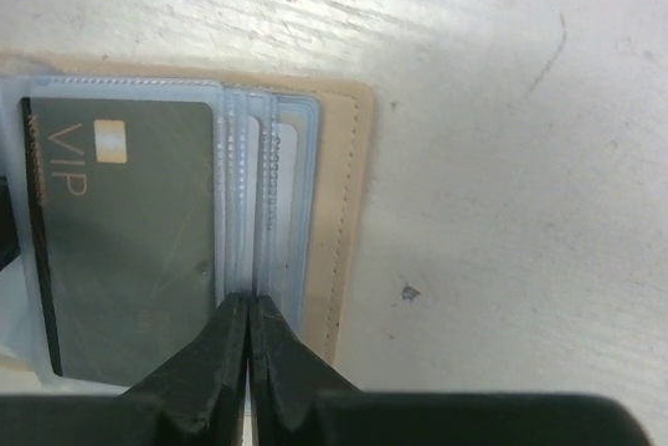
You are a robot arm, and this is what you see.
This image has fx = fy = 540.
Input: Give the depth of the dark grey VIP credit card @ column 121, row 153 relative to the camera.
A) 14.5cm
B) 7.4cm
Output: A
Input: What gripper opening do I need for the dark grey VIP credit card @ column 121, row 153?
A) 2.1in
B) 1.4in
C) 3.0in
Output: A
